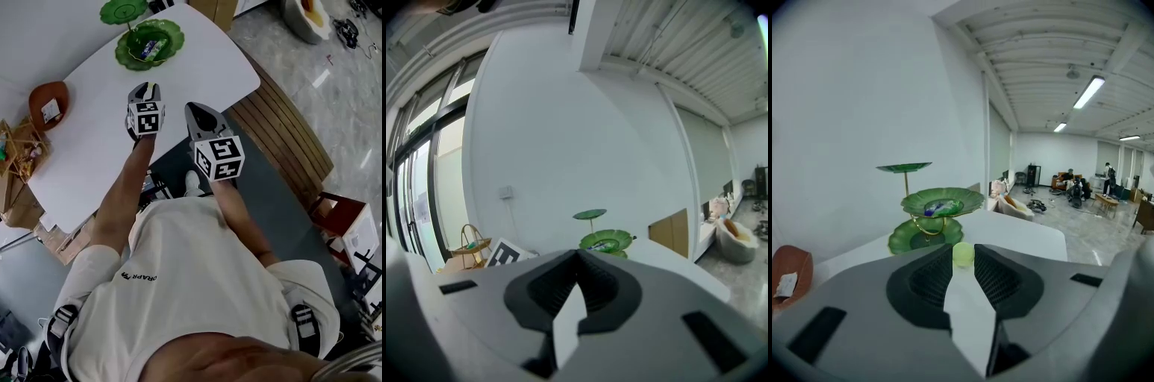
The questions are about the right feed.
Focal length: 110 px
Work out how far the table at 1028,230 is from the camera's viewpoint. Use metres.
Depth: 0.405 metres.
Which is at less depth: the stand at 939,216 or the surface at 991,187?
The stand at 939,216 is nearer.
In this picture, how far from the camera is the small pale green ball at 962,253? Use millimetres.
103 millimetres or so.
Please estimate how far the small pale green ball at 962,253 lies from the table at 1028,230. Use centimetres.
About 41.4 centimetres, straight-line.
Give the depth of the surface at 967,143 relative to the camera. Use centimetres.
Roughly 112.0 centimetres from the viewpoint.
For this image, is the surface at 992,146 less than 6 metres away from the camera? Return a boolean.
true
